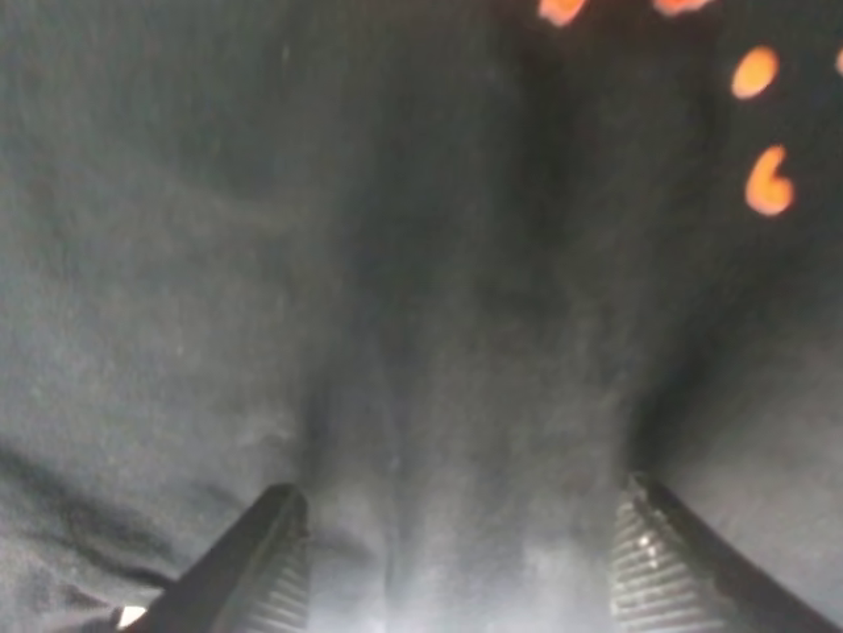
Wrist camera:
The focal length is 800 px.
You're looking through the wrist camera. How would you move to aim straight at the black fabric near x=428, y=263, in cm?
Left: 0.3 centimeters, up: 3.9 centimeters.
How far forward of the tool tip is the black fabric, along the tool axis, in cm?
About 0.7 centimeters.
